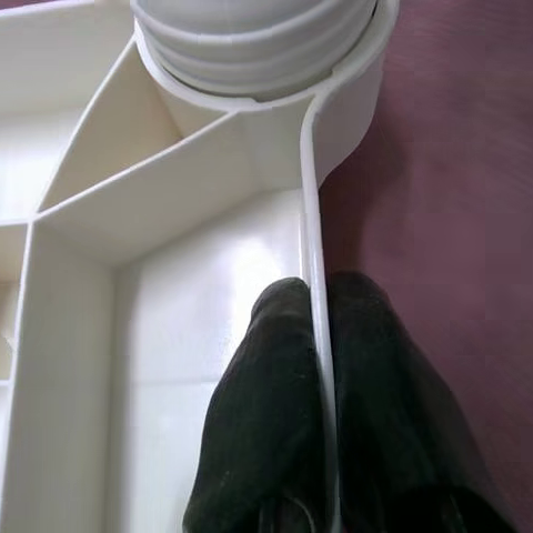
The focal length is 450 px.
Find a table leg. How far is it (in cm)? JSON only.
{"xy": [251, 46], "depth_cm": 8.4}
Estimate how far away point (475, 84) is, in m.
0.14
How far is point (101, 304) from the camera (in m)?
0.13
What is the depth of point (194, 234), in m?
0.14
